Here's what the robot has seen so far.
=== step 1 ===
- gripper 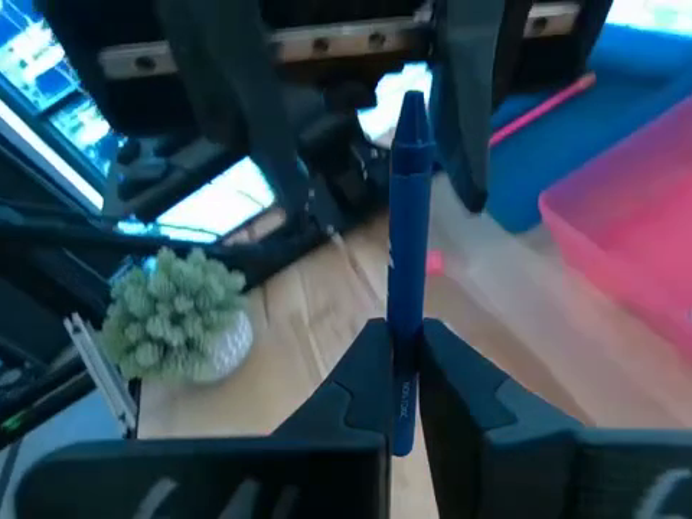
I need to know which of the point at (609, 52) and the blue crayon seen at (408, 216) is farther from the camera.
point at (609, 52)
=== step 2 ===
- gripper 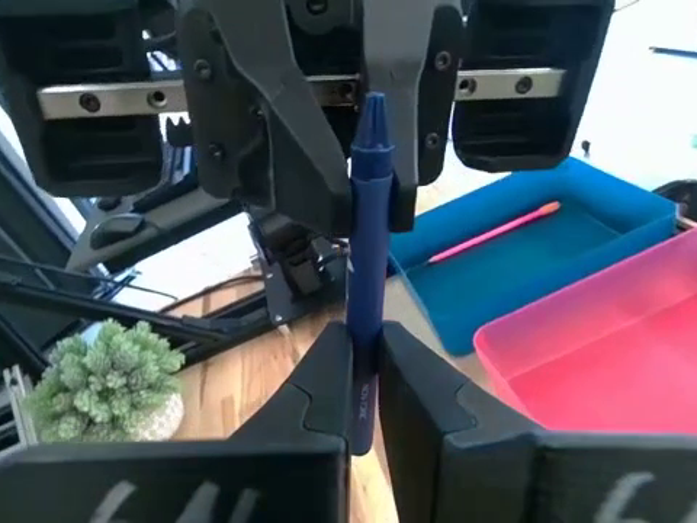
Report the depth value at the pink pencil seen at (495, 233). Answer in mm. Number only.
620
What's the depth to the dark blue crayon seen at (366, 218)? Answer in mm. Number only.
92
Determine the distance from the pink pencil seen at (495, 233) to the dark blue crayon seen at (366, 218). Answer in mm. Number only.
561
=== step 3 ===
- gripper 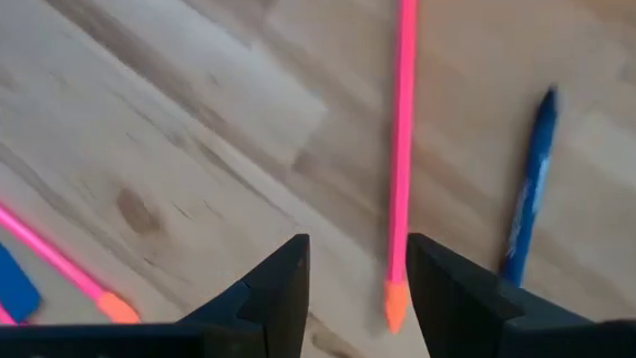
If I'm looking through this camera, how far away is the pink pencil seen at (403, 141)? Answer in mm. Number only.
158
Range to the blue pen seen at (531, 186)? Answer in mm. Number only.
146
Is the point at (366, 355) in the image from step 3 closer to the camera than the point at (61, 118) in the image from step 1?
Yes.
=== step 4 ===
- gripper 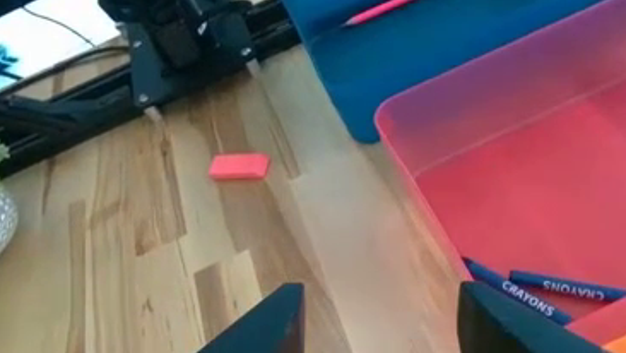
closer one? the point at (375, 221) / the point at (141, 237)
point at (375, 221)
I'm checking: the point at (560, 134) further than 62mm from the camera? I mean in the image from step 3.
Yes.
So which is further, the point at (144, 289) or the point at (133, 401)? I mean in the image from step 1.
point at (133, 401)
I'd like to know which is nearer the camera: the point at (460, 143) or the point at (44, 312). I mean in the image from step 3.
point at (460, 143)
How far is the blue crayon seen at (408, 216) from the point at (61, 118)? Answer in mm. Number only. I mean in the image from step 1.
3589
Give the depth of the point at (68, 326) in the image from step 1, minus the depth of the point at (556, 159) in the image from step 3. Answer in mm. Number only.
424
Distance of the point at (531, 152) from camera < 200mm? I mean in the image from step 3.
Yes.
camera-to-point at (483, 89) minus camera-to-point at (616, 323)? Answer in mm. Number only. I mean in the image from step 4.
120
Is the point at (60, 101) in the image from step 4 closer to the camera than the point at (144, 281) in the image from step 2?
Yes.
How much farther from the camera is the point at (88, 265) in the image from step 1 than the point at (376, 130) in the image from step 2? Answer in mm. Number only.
463
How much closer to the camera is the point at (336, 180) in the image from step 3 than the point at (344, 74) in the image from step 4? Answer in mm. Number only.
335
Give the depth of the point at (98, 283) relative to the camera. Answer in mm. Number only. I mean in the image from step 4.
426
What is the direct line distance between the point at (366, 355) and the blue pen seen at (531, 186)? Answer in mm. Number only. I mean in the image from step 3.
110
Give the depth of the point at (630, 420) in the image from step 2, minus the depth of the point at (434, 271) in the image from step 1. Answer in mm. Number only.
-115
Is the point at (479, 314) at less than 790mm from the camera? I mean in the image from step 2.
Yes.
